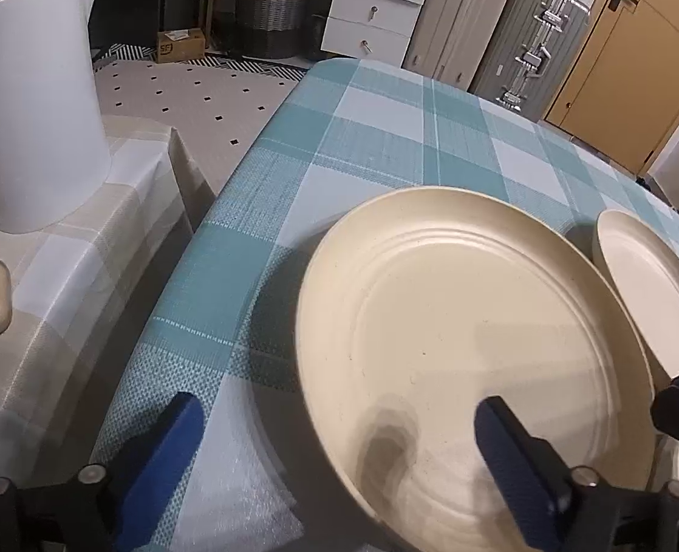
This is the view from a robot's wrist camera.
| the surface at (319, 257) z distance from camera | 0.171 m. |
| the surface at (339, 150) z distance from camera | 0.294 m. |
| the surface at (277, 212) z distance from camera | 0.233 m. |
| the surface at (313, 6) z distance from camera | 1.573 m. |
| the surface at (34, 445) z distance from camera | 0.222 m. |
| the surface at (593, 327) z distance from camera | 0.216 m. |
